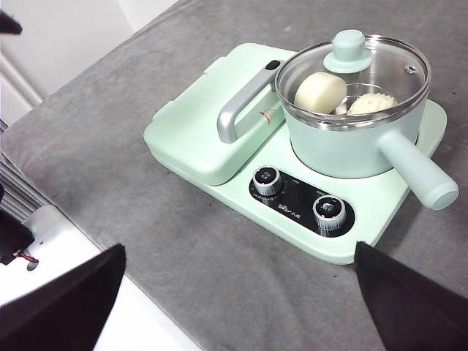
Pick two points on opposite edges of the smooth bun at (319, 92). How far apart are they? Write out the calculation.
Real size ≈ 5.5 cm
Edges: (301, 83), (340, 102)
Size in the image = sqrt((340 - 301)^2 + (102 - 83)^2) = 43 px
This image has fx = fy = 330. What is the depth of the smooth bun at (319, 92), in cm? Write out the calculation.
Depth = focal length * real size / size in the image = 330 * 5.5 / 43 = 42.2 cm
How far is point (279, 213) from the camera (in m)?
0.377
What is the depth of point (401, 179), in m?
0.365
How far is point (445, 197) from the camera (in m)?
0.278
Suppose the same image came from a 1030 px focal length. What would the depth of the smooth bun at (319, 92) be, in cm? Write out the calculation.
Depth = focal length * real size / size in the image = 1030 * 5.5 / 43 = 131.7 cm
